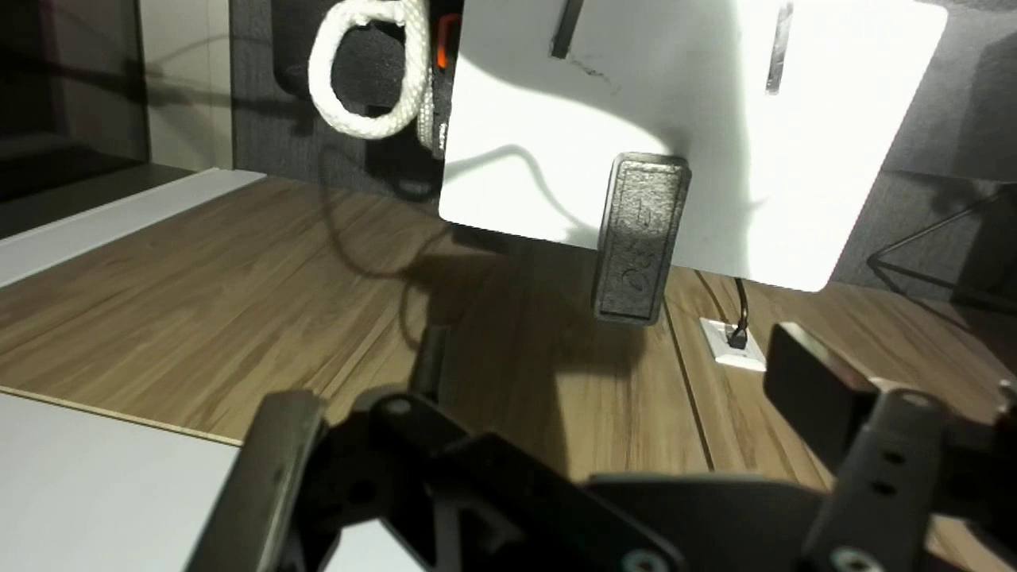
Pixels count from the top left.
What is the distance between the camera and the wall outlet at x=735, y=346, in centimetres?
93 centimetres
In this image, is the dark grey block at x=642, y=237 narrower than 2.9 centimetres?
No
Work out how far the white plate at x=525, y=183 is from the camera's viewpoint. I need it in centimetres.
44 centimetres
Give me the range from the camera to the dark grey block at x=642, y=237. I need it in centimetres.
42 centimetres
